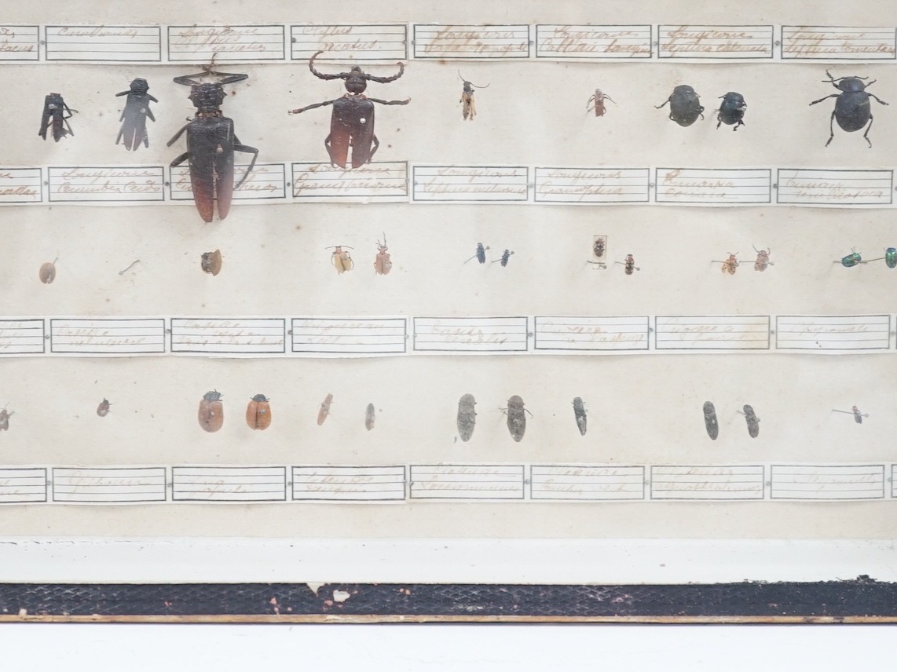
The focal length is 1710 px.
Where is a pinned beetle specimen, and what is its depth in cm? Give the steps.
Position in the image: (210, 144)
Endpoints: (207, 70), (216, 216)
Size in pixels = √((216 - 207)² + (216 - 70)²) = 146 px
Real size ≈ 4.1 cm
Distance from the camera = focal length × real size / size in pixels = 1710 × 4.1 / 146 = 48.0 cm
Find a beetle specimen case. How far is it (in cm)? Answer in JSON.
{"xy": [407, 128], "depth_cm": 47.9}
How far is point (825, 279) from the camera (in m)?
0.482
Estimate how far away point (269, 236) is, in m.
0.481
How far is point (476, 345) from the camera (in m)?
0.486
